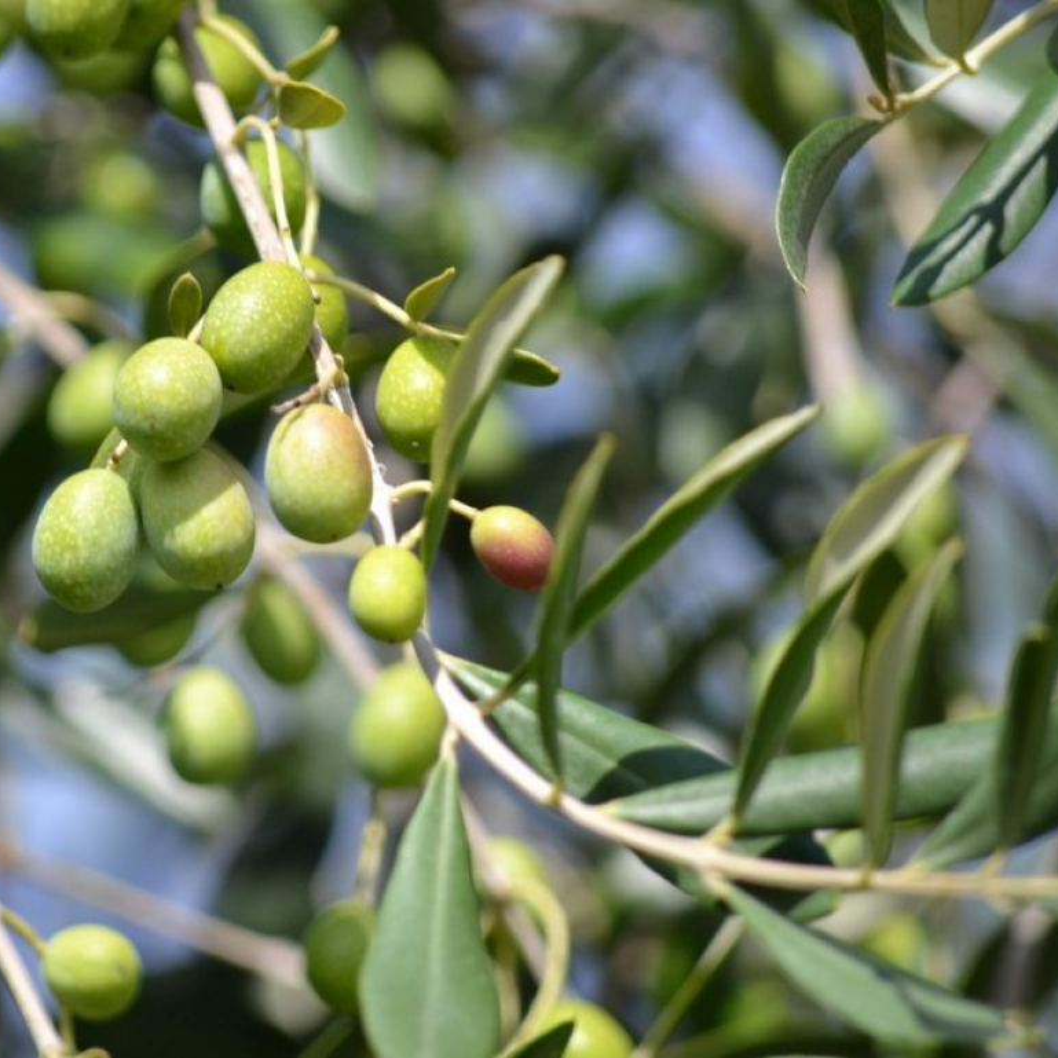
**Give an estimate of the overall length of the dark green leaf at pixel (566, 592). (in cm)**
Approx. 4.7 cm

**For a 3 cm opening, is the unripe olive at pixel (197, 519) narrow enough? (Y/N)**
Y

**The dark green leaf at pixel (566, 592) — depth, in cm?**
Approx. 41.0 cm

